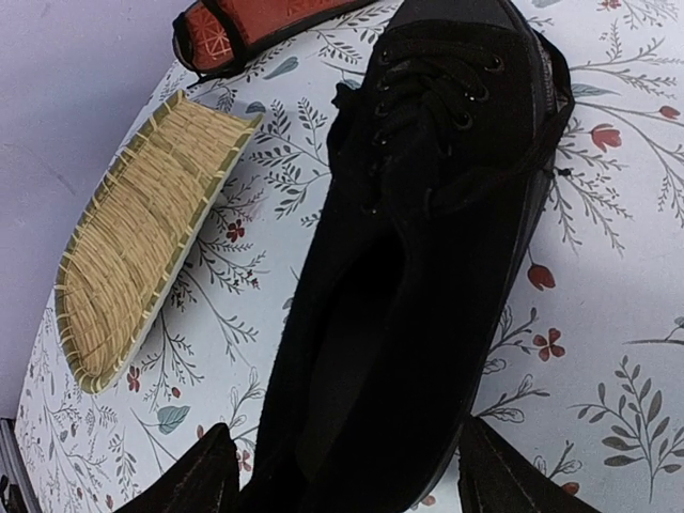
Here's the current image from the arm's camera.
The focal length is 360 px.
nearest pick (pixel <253, 32>, pixel <41, 343>): Pixel <253, 32>.
closest to lens, pixel <148, 77> or pixel <404, 22>: Pixel <404, 22>.
pixel <40, 231> depth estimate: 14.0 in.
measured depth of pixel <123, 134>: 16.2 in.
pixel <382, 43> z-depth: 5.8 in.
dist pixel <123, 134> to pixel <41, 343>: 11.3 in.
